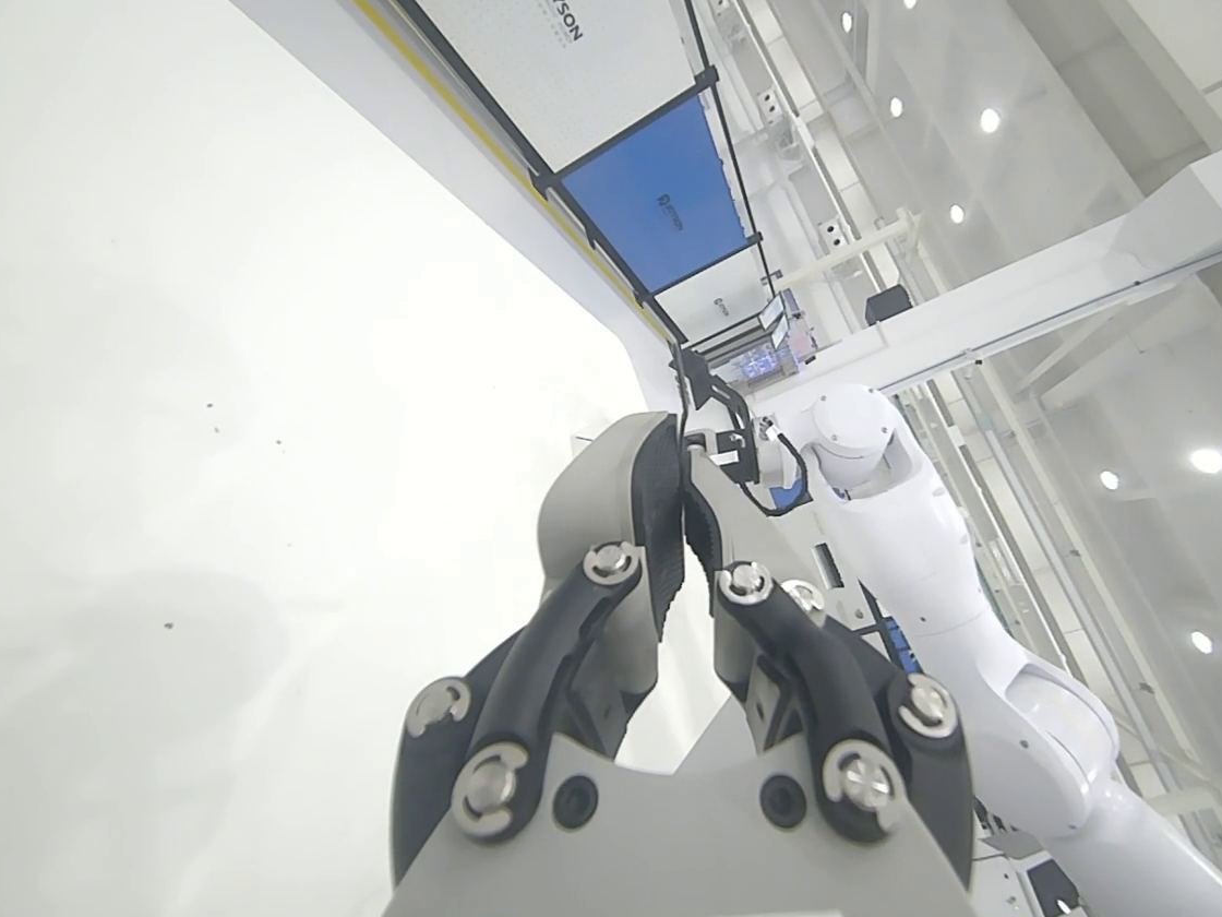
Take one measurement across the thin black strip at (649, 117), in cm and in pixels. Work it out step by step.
Actual size: about 89.7 cm
Edges: (559, 181), (716, 71)
Size in pixels = sqrt((716 - 559)^2 + (181 - 71)^2) = 192 px
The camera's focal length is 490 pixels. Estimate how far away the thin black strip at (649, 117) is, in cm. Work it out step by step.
Distance from the camera = focal length * actual size / size in pixels = 490 * 89.7 / 192 = 228.9 cm
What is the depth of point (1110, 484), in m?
4.48
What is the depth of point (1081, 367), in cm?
447.5
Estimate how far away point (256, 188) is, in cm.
27.2
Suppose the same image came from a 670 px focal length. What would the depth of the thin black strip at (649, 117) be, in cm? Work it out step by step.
Distance from the camera = focal length * actual size / size in pixels = 670 * 89.7 / 192 = 313.0 cm
